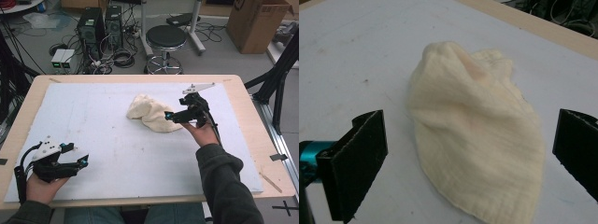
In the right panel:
Find which of the surface at x=340, y=117 and the surface at x=473, y=212 lies farther from the camera.

surface at x=340, y=117

If I'm looking through this camera, how far away is the surface at x=529, y=74 in cm? No need to be exact.

28

Guess how far the surface at x=545, y=142 is from the lens. (in cm) No need to be exact.

22

What's the depth of the surface at x=565, y=181 in this frame in cm? No need to be exact.

19

What's the distance to the surface at x=374, y=145 from the camera position in cm? No need to be exact.

9

Depth estimate for the surface at x=532, y=30, please. (in cm) No need to be exact.

34

